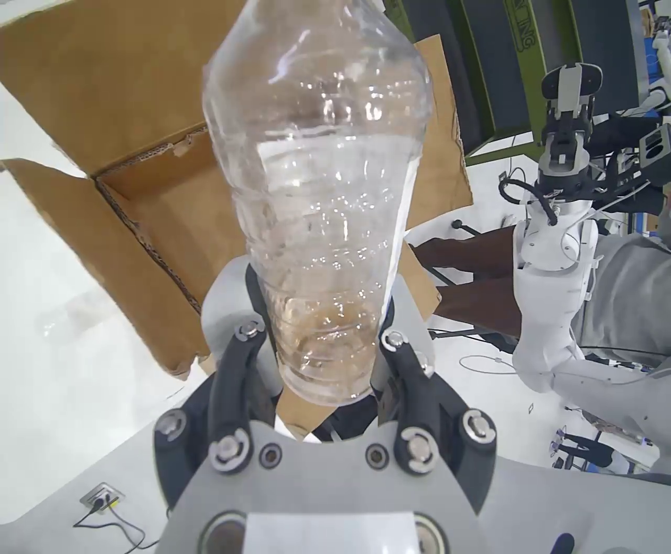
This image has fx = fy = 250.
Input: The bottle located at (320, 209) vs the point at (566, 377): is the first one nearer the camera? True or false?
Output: true
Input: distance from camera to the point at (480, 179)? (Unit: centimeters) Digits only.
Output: 181.4
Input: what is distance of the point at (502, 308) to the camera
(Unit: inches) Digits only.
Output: 29.2
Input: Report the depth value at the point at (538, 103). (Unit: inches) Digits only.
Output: 22.1
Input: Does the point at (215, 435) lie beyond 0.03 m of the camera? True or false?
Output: true
